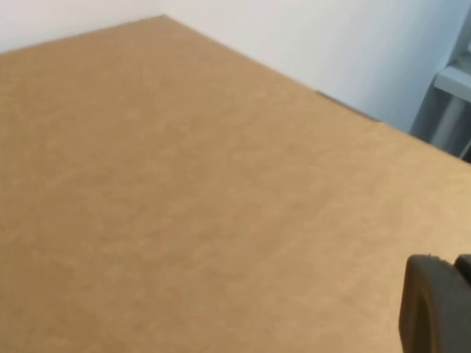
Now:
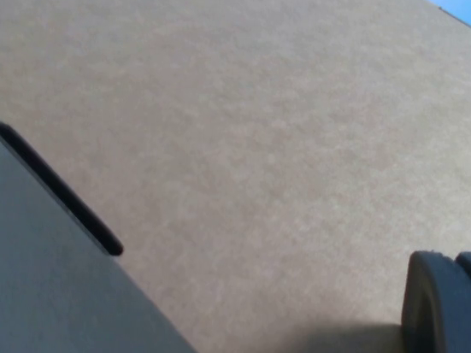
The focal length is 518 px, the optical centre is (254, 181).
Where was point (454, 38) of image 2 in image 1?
[326, 124]
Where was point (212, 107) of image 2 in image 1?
[91, 252]
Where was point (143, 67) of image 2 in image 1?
[32, 227]
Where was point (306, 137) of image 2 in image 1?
[174, 262]
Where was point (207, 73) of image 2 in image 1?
[90, 218]
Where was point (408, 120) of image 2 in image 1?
[269, 223]
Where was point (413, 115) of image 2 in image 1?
[274, 217]
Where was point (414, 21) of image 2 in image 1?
[290, 114]
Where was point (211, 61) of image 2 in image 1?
[95, 205]
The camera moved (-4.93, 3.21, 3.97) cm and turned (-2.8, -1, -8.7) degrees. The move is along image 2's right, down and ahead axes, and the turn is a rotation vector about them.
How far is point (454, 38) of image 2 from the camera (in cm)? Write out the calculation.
Same point in image 1: (326, 124)
Lens distortion: small
Corrected for the turn = (326, 124) rotated by (2.8, 1, 8.7) degrees = (345, 111)
Parallax in x = 345 − 454 = -109 px
Pixels from centre = 345 − 254 = 91 px
Depth = (focal length × move right − pixels from centre × move ahead) ÷ parallax = (518 × (-4.93) − 91 × 3.97) ÷ (-109) = (-2553.74 − 361.27) ÷ (-109) = -2915.01 ÷ (-109) = 26.7 cm
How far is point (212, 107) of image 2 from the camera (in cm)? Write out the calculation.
Same point in image 1: (91, 252)
Lens distortion: small
Corrected for the turn = (91, 252) rotated by (2.8, 1, 8.7) degrees = (95, 202)
Parallax in x = 95 − 212 = -117 px
Pixels from centre = 95 − 254 = -159 px
Depth = (focal length × move right − pixels from centre × move ahead) ÷ parallax = (518 × (-4.93) − (-159) × 3.97) ÷ (-117) = (-2553.74 − (-631.23)) ÷ (-117) = -1922.51 ÷ (-117) = 16.4 cm
